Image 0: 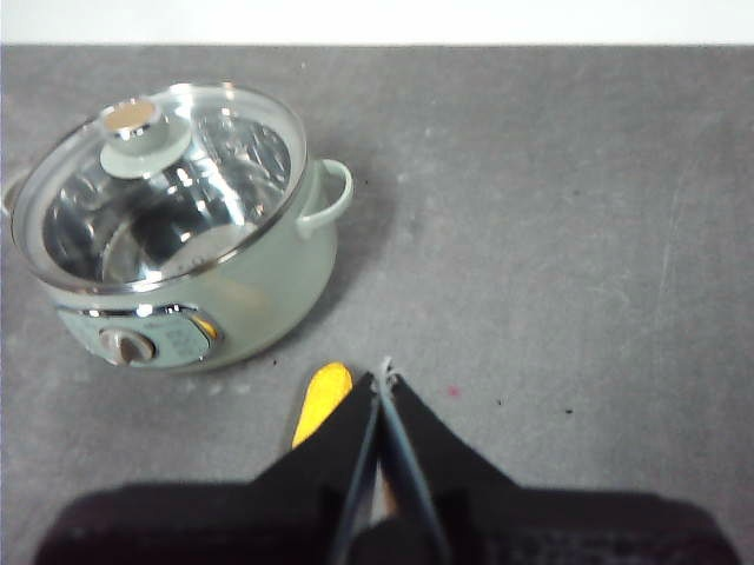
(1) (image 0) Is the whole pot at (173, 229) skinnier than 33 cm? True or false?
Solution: true
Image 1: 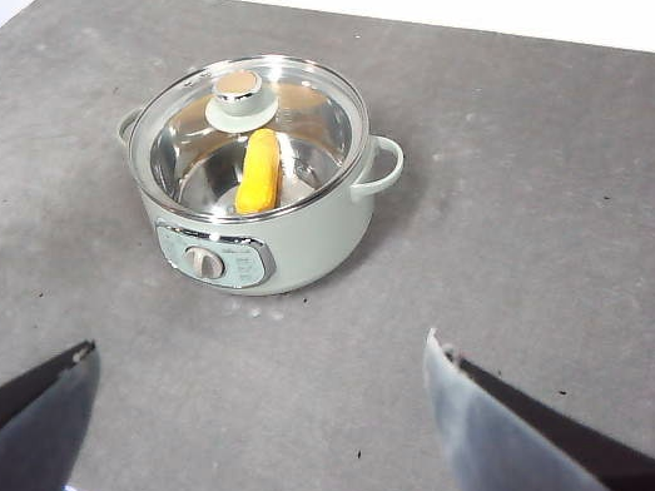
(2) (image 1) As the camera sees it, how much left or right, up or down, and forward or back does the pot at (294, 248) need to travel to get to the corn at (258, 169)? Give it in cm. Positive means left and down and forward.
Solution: (3.5, -8.4, 7.9)
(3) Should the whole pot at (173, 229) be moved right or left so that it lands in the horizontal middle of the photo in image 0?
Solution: right
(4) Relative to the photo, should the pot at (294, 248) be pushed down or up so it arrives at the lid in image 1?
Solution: up
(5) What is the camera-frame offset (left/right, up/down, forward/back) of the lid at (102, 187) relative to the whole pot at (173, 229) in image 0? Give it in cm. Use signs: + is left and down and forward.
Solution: (4.7, -3.3, -4.3)
